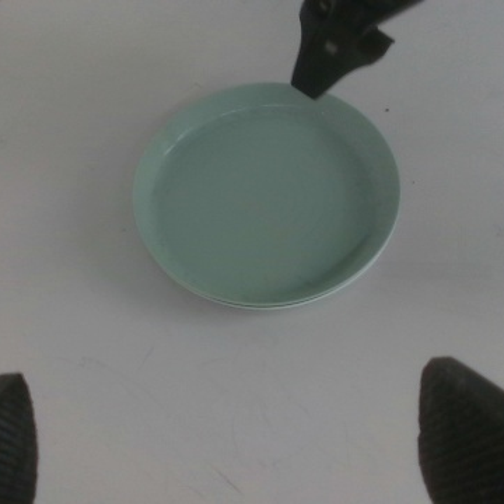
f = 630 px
What left-right shift would put the TCP in line with the green bowl at 266,196? Round it. -> 0.04 m to the right.
Advance the TCP 0.2 m along its approach direction: would it remain short of the green bowl at 266,196? (yes/no) -> Yes.
